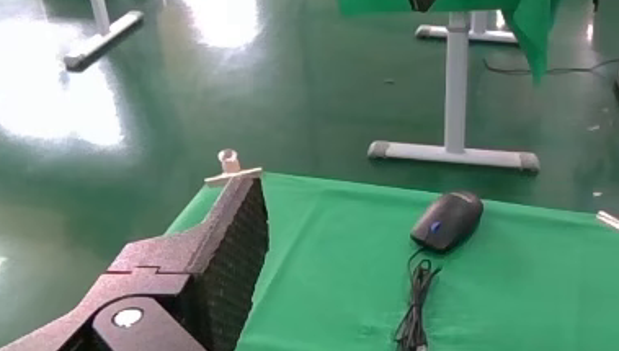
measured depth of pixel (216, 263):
13.3 centimetres.
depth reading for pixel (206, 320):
12.8 centimetres.
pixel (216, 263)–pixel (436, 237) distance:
75.4 centimetres.
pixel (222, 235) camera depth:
13.8 centimetres.
